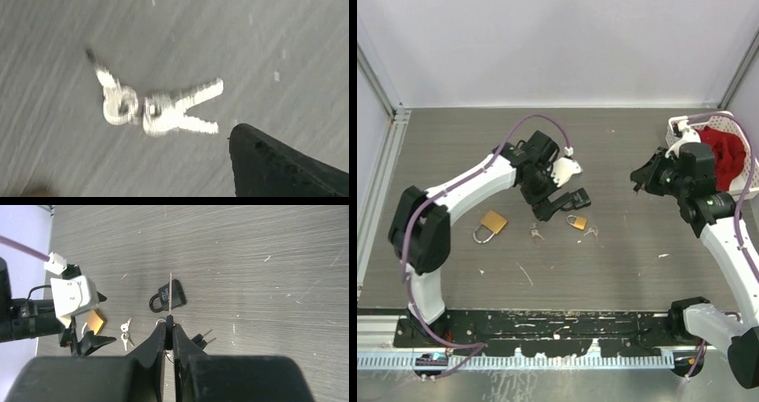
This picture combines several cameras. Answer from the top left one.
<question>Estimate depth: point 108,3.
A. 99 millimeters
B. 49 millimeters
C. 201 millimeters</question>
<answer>C.</answer>
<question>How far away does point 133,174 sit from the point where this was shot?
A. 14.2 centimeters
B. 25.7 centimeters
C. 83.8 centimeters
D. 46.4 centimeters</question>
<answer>B.</answer>
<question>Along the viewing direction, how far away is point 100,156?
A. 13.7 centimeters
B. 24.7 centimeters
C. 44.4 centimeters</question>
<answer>B.</answer>
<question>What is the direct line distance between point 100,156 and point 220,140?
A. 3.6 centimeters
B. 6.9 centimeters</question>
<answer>B.</answer>
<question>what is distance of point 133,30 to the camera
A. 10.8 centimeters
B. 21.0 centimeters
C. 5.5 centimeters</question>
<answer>B.</answer>
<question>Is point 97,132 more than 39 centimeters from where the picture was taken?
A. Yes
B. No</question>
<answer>B.</answer>
